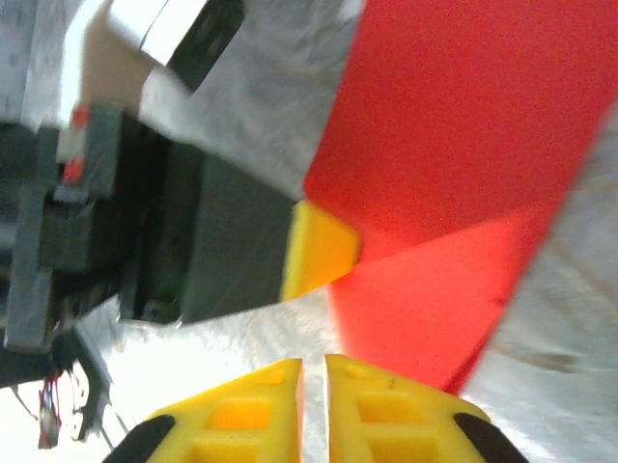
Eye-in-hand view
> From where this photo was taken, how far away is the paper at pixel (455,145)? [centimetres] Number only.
13
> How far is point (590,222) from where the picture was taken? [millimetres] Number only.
105
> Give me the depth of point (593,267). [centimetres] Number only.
10
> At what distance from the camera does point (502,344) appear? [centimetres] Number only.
12
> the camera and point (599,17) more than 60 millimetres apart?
Yes.
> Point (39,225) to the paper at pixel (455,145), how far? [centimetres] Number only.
13
